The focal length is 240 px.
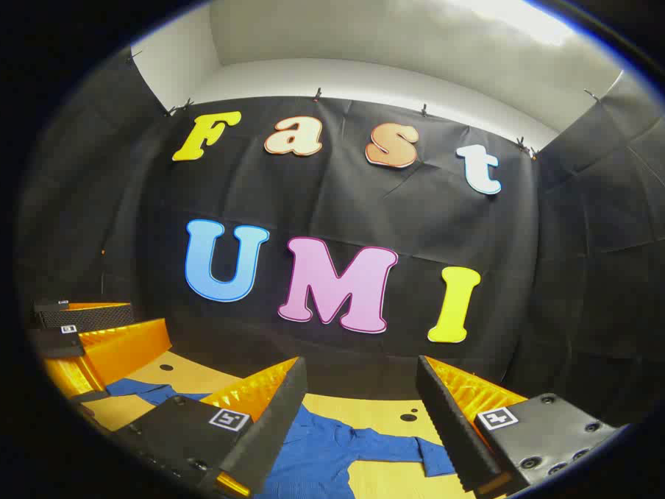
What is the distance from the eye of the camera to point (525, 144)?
2.897 ft

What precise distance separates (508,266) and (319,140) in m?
0.954

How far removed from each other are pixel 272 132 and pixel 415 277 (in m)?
0.870

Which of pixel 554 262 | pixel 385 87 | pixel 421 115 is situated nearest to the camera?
pixel 554 262

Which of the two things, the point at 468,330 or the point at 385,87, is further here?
the point at 385,87

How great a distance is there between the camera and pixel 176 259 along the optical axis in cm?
77.5

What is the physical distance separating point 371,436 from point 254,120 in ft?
4.469

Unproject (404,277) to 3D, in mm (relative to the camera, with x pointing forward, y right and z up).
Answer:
(757, 238, -107)

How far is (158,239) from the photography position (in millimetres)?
784

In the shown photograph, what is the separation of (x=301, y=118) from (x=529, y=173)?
113.2 centimetres

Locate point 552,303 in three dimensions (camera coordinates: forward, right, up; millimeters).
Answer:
(590, 841, -230)

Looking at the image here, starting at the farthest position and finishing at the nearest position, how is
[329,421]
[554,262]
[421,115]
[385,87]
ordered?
[385,87] → [421,115] → [554,262] → [329,421]

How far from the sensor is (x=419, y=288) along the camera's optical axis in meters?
0.749

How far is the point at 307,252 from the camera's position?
0.777 metres

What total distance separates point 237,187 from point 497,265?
1054 mm

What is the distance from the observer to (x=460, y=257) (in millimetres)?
762

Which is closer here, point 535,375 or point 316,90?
point 535,375

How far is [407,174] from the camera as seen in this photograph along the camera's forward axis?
2.711 feet

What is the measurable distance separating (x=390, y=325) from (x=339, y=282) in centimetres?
24.0

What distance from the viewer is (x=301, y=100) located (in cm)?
90.3

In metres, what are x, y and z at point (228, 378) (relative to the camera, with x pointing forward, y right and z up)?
(0.697, -0.407, -0.535)

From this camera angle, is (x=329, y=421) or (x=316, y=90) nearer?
(x=329, y=421)

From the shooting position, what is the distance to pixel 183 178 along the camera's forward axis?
32.21 inches
